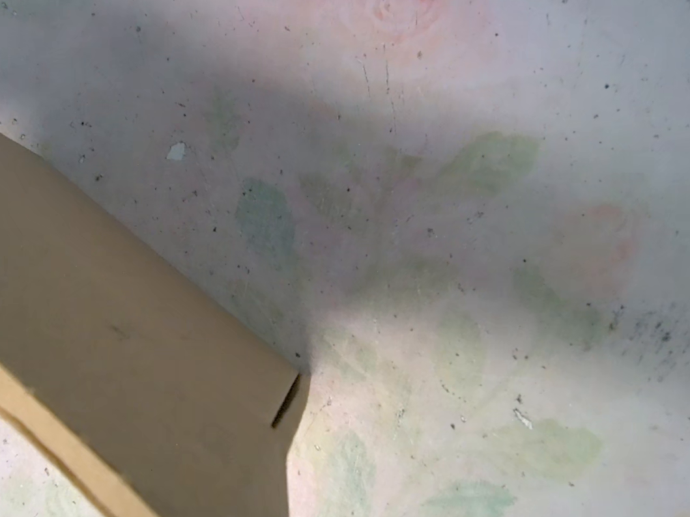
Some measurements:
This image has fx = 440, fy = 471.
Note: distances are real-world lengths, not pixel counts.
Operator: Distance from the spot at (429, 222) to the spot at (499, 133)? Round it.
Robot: My estimate is 5 centimeters.
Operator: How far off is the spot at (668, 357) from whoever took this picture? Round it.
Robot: Around 25 centimeters.
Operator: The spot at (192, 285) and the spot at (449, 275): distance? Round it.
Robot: Around 14 centimeters.
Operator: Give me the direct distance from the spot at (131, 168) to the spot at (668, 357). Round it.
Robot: Around 29 centimeters.
